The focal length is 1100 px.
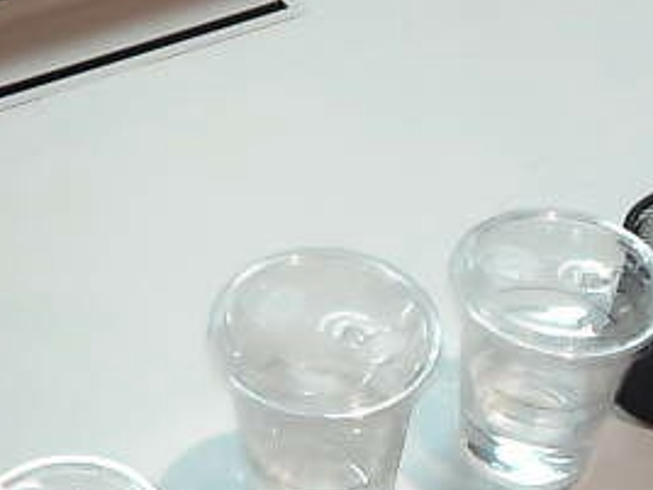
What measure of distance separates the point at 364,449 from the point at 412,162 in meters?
0.351

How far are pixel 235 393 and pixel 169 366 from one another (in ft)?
0.649

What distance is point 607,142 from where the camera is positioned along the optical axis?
2.616 feet

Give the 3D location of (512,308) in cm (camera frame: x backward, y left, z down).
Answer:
(-50.5, -8.2, 2.8)

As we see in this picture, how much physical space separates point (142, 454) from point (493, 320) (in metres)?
0.211

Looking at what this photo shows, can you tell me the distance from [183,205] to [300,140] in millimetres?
108

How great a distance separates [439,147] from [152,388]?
0.287 metres

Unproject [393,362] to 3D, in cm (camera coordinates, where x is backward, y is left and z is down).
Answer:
(-45.2, -2.7, 4.7)

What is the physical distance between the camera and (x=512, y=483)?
57.3 cm

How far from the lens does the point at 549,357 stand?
19.22 inches

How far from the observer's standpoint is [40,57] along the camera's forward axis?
0.880 m

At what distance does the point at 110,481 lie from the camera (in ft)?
1.484

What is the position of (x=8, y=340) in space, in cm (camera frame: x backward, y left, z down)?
(-65.1, 19.1, 5.8)

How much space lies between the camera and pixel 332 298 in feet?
1.555

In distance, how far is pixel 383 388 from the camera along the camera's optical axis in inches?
17.48

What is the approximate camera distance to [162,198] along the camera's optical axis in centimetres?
74.9

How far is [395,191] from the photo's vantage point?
29.82 inches
